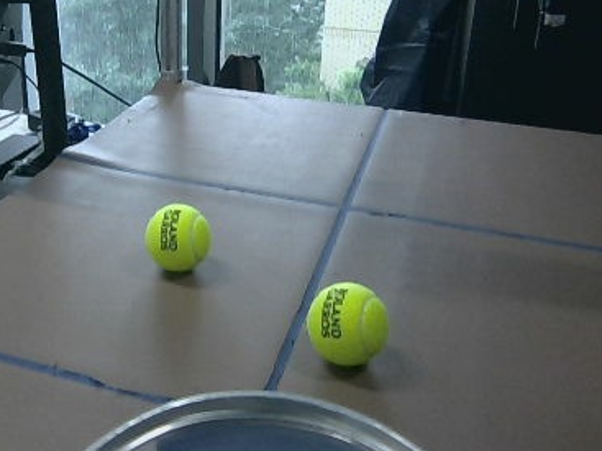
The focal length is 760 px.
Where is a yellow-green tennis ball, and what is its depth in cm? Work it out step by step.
Location: (348, 314)
Endpoints: (347, 282), (347, 366)
Size in pixels = 366 − 282 = 84 px
Physical size ≈ 7.0 cm
Distance = focal length × physical size / size in pixels = 760 × 7.0 / 84 = 63.3 cm
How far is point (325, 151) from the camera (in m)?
1.14
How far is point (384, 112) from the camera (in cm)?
131.7
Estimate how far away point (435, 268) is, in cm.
82.2
